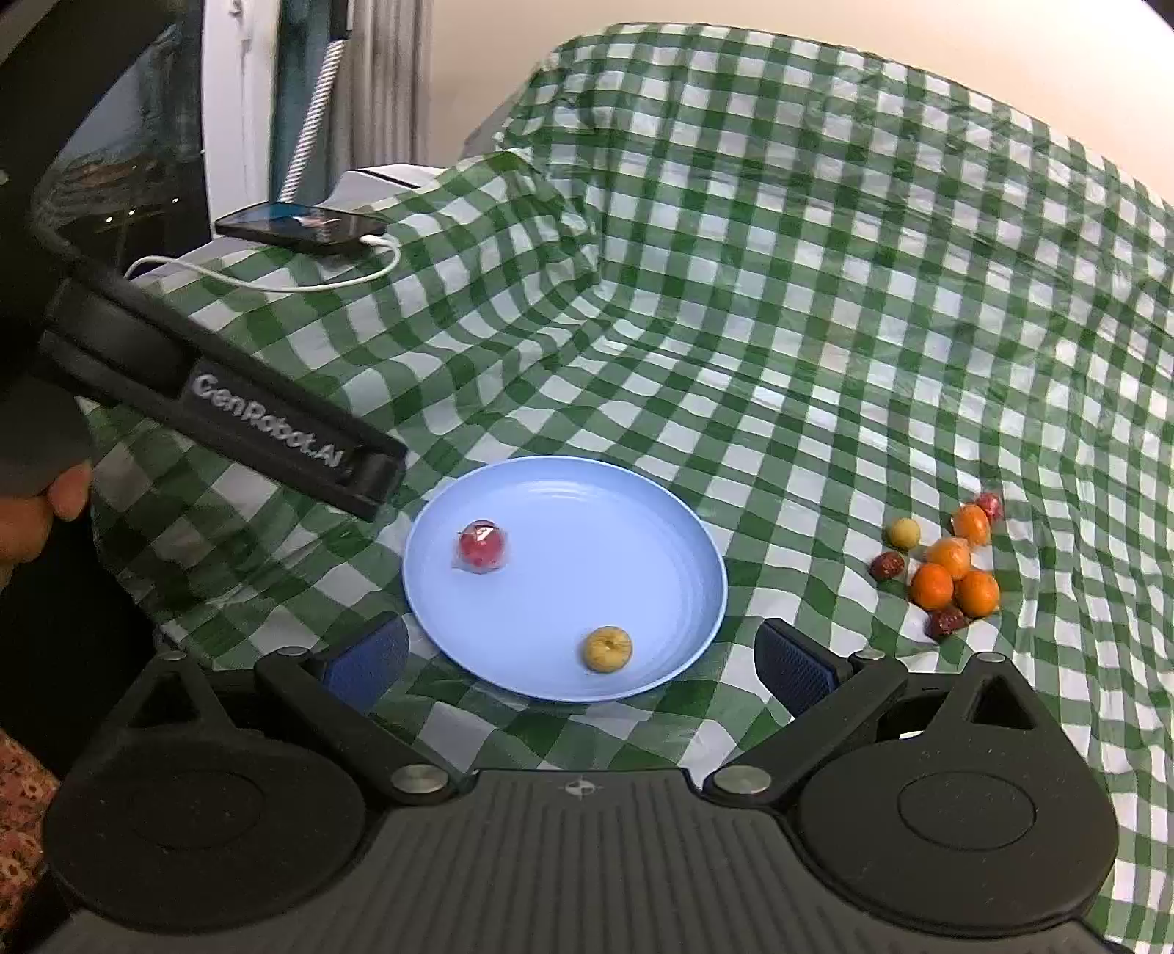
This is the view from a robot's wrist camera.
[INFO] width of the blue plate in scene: 198mm
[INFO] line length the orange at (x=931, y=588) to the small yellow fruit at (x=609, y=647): 256mm
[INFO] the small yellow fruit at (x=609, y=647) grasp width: 27mm
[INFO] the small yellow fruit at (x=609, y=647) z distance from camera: 291mm
